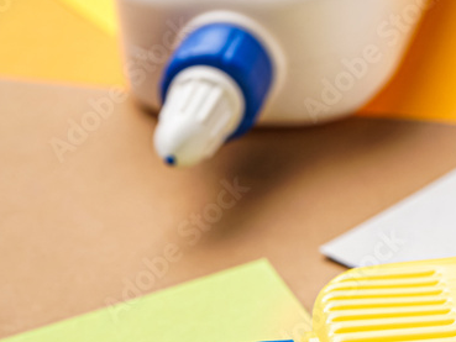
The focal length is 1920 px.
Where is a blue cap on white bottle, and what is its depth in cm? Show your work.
Position in the image: (210, 91)
Edge pixels: (169, 164), (245, 30)
Span in pixels = √((245 - 169)² + (164 - 30)²) = 154 px
Real span ≈ 3.2 cm
Depth = focal length · real span / span in pixels = 1920 · 3.2 / 154 = 39.9 cm
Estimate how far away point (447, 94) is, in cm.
43.3
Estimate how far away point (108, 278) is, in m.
0.384
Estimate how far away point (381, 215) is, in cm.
39.8
